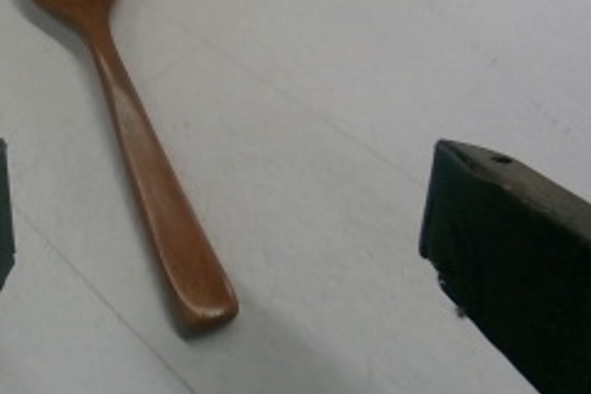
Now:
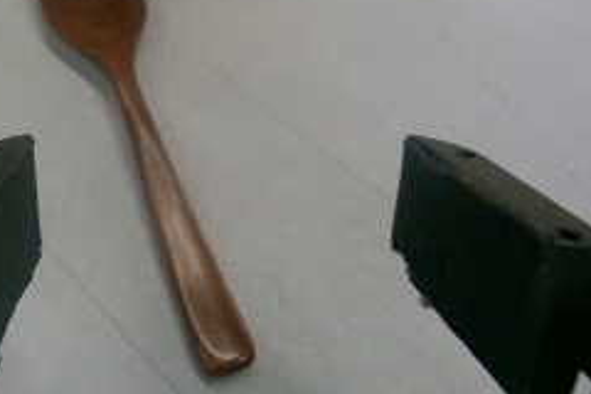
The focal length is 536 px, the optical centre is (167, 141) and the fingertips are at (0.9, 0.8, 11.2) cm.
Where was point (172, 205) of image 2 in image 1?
[149, 164]
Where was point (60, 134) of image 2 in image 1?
[31, 95]
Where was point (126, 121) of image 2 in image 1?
[102, 82]
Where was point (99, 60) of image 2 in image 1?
[74, 23]
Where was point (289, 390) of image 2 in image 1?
[276, 347]
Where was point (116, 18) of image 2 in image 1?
out of view
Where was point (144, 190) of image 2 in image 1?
[119, 150]
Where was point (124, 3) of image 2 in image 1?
out of view
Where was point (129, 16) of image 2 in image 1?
out of view
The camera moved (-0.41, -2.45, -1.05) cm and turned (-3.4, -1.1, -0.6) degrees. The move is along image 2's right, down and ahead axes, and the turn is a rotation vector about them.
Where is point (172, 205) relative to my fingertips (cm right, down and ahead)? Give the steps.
Same point in image 1: (149, 164)
Lens distortion: small
Corrected for the turn = (149, 164) rotated by (3.4, 1.1, 0.6) degrees = (159, 132)
Disparity in y = 132 − 205 = -73 px
Pixels from centre = 132 − 141 = -9 px
Depth = (focal length × move down − pixels from centre × move ahead) ÷ disparity = (536 × (-2.45) − (-9) × (-1.05)) ÷ (-73) = (-1313.2 − 9.45) ÷ (-73) = -1322.65 ÷ (-73) = 18.1 cm
Right of the camera = (x − centre x) × depth ÷ focal length = (172 − 167) × 18.1 ÷ 536 = 0.2 cm
Down from the camera = (y − centre y) × depth ÷ focal length = (205 − 141) × 18.1 ÷ 536 = 2.2 cm
Offset = (right, down, depth) − fingertips = (0.2, 2.2, 18.1) − (0.9, 0.8, 11.2) = (-0.7, 1.4, 6.9) cm
Is that point where the fingertips would close? no
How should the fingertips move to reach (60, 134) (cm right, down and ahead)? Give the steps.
Same point in image 1: (31, 95)
Lens distortion: small
Corrected for the turn = (31, 95) rotated by (3.4, 1.1, 0.6) degrees = (42, 62)
Disparity in y = 62 − 134 = -72 px
Pixels from centre = 62 − 141 = -79 px
Depth = (focal length × move down − pixels from centre × move ahead) ÷ disparity = (536 × (-2.45) − (-79) × (-1.05)) ÷ (-72) = (-1313.2 − 82.95) ÷ (-72) = -1396.15 ÷ (-72) = 19.4 cm
Right of the camera = (x − centre x) × depth ÷ focal length = (60 − 167) × 19.4 ÷ 536 = -3.9 cm
Down from the camera = (y − centre y) × depth ÷ focal length = (134 − 141) × 19.4 ÷ 536 = -0.3 cm
Offset = (right, down, depth) − fingertips = (-3.9, -0.3, 19.4) − (0.9, 0.8, 11.2) = (-4.8, -1.1, 8.2) cm
Is that point where the fingertips would close? no
